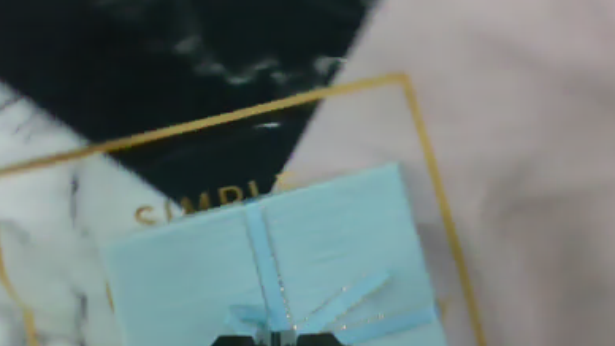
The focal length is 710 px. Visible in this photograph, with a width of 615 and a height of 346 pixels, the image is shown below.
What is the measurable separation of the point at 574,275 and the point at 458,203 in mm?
80

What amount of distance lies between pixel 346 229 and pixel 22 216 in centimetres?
19.1

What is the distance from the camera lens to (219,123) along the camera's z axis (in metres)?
0.41

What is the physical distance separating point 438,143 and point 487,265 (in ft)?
0.25

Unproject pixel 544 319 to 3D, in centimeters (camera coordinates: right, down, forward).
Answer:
(13.8, 8.5, 42.8)

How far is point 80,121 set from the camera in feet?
1.34

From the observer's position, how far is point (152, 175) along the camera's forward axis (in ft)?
1.36

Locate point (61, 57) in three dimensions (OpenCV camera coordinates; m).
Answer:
(-0.142, -0.066, 0.408)

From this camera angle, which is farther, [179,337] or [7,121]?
[7,121]

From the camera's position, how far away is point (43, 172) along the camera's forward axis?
409 mm

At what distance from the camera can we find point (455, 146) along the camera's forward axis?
1.385 ft

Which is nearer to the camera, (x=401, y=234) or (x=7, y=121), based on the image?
(x=401, y=234)

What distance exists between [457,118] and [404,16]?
67 mm

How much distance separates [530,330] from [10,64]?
0.34 metres

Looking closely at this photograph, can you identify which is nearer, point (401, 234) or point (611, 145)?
point (401, 234)

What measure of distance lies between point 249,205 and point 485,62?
0.564 ft

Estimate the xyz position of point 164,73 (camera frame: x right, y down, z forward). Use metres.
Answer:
(-0.083, -0.058, 0.412)

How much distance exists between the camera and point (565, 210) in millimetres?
427

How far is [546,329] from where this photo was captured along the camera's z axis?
0.43 m

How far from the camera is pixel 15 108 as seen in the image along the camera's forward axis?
1.335ft

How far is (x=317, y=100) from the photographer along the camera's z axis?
417 millimetres
